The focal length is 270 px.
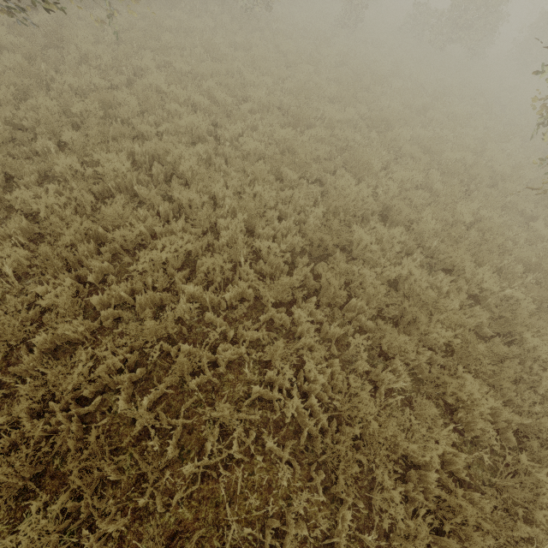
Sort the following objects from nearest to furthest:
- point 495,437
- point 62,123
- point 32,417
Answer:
point 32,417 → point 495,437 → point 62,123

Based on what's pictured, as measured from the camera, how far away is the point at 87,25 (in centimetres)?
936

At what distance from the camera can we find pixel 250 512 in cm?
305

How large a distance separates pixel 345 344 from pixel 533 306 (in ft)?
12.6

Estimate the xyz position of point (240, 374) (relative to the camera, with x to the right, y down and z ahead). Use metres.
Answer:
(-0.48, 1.43, 3.91)

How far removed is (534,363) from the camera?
189 inches

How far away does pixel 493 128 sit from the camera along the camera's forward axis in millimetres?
12055

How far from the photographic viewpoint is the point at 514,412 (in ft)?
14.5

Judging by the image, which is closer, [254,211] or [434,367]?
[434,367]

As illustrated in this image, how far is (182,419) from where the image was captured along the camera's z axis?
3.45 meters

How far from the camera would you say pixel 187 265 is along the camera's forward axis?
481cm

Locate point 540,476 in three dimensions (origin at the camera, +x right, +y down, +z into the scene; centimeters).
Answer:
(325, 247, 334)

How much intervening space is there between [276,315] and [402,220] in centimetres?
403

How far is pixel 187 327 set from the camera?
4.16 metres

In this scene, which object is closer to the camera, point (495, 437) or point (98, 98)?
point (495, 437)

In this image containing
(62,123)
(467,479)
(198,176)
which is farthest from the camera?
(62,123)

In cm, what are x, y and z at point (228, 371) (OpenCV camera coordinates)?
(-65, 138, 390)

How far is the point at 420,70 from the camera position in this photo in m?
13.9

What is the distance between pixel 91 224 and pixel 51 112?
387 centimetres

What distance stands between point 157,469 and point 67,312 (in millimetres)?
2222

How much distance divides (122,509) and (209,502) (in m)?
0.89

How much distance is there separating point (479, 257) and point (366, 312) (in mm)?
3291

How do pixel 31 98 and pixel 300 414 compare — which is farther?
pixel 31 98
